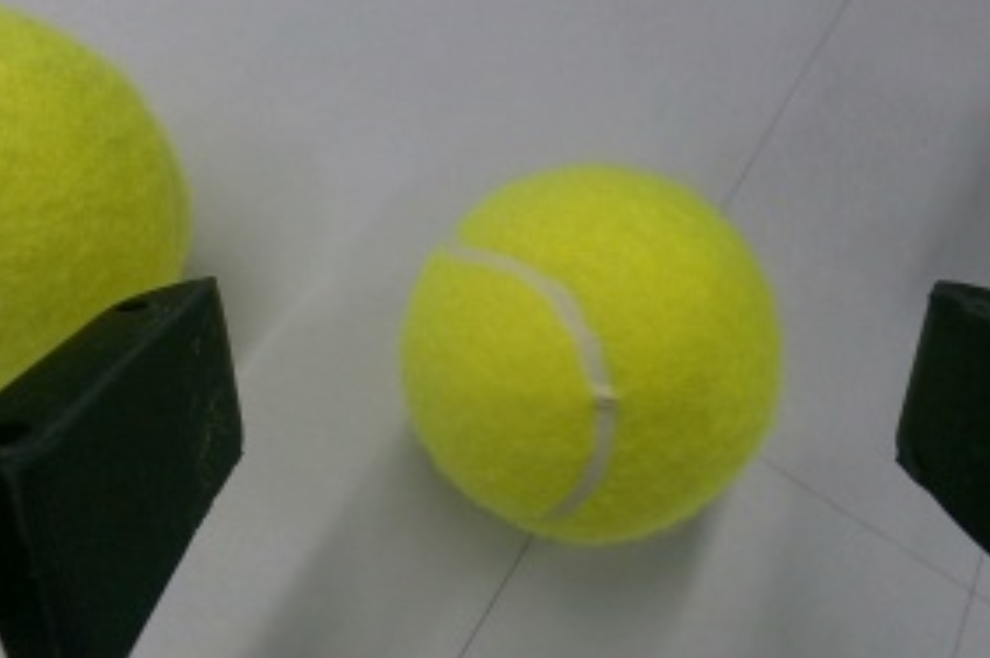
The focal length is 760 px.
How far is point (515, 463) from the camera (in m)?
0.115
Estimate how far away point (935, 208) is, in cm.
21.8
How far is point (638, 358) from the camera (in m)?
0.108
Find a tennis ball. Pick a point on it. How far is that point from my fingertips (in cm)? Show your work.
Where the fingertips would meet: at (554, 348), depth: about 10.8 cm
Tennis ball: at (589, 330), depth: about 10.8 cm
Ahead = object depth - fingertip depth = 10.8 - 10.8 = 0.0 cm
Right of the fingertips: about 0.5 cm
Down from the fingertips: about -0.3 cm
Total distance = sqrt(ahead^2 + right^2 + down^2) = sqrt(0.0^2 + 0.5^2 + (-0.3)^2) = 0.6 cm
